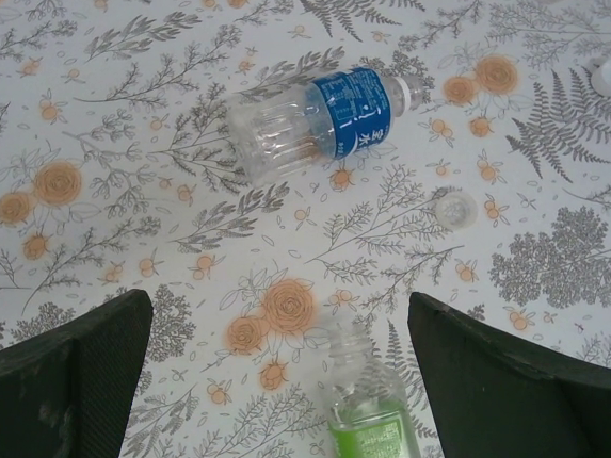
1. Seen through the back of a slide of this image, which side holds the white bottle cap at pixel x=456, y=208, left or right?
left
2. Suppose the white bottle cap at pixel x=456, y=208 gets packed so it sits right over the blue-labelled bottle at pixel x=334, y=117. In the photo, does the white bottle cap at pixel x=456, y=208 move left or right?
left
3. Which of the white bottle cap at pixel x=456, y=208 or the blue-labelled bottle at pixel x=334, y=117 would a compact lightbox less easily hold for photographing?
the blue-labelled bottle
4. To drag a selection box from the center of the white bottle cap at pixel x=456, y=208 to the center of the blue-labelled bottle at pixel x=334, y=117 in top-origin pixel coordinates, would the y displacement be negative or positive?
negative
